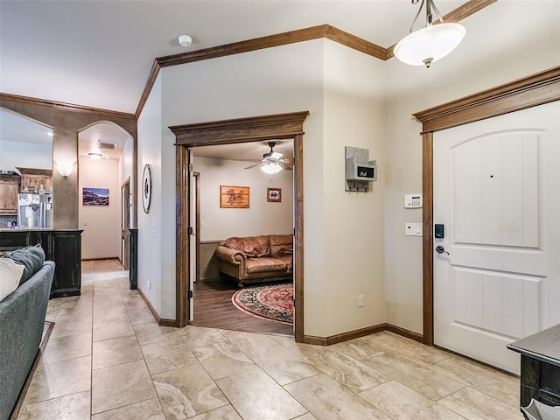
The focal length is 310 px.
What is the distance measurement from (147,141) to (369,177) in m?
3.10

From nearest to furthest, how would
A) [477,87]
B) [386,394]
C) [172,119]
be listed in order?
[386,394] → [477,87] → [172,119]

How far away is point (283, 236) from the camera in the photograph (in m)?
6.65

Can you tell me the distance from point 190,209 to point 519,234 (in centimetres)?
307

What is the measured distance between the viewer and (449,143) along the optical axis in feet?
9.19

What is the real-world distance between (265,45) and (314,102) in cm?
82

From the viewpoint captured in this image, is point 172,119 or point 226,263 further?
point 226,263

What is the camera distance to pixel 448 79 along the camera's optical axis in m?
2.80

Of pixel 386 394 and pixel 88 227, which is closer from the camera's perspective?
pixel 386 394

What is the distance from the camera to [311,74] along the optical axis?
3.00 m

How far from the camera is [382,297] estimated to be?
3.32 metres

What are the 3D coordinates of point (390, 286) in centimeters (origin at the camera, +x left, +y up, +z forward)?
(-117, -81, 329)

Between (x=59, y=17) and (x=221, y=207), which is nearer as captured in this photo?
(x=59, y=17)

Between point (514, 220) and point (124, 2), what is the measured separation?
3643 mm

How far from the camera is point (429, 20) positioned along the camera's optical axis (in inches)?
74.9

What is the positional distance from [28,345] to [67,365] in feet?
1.67

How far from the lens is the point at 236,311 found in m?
4.06

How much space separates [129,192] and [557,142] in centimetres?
726

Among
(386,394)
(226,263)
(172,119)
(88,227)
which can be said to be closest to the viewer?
(386,394)

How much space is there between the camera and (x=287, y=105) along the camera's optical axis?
3.08 m

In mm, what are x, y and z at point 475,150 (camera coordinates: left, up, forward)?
(-1639, 502, 2615)

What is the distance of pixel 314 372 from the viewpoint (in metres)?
2.43

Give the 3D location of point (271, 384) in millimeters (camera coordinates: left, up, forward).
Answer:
(60, -1268, 2266)
